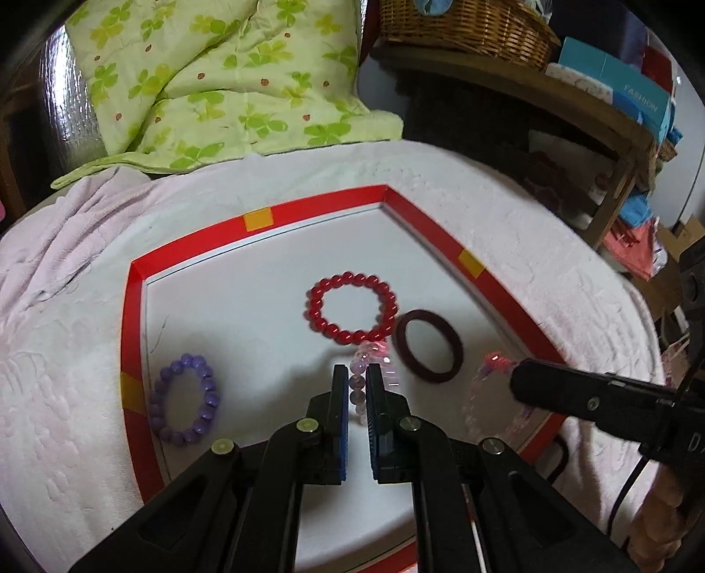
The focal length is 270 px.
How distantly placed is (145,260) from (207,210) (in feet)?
0.42

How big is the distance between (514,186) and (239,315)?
52.3 centimetres

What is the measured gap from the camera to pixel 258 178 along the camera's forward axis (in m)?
0.34

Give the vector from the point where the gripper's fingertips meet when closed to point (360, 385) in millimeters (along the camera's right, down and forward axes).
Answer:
(5, 8, 6)

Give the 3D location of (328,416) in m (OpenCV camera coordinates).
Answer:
(-0.008, 0.038, 0.085)

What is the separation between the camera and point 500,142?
0.62 meters

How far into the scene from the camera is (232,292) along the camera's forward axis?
19.1cm

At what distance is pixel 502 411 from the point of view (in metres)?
0.15

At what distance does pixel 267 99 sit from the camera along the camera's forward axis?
1.522 ft

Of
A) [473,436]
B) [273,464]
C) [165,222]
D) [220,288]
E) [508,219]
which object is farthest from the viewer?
[508,219]

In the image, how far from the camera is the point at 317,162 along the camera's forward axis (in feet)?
1.25

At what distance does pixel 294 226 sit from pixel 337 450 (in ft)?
0.69

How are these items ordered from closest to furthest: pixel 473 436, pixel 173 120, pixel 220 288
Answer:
pixel 473 436, pixel 220 288, pixel 173 120

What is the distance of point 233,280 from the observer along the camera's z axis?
0.651 ft

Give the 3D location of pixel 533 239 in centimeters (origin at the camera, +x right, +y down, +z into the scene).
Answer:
(24.4, -8.5, 29.9)

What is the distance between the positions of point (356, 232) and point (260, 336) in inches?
5.18

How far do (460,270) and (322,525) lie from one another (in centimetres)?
21.1

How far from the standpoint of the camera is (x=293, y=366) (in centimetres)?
15.9

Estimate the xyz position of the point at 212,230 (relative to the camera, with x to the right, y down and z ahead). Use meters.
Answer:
(-0.121, -0.062, 0.206)

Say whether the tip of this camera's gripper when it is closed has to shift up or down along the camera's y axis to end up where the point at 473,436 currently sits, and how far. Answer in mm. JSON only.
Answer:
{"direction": "down", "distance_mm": 46}

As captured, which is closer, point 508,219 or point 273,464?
point 273,464

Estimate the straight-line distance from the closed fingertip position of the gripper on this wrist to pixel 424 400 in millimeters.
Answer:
54

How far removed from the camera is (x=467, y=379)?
0.16 metres

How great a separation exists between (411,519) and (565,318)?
23.9cm

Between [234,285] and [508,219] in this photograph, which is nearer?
[234,285]

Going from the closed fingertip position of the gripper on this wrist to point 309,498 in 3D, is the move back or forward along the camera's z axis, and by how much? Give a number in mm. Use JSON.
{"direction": "back", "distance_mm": 18}

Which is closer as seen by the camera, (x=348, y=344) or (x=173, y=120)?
(x=348, y=344)
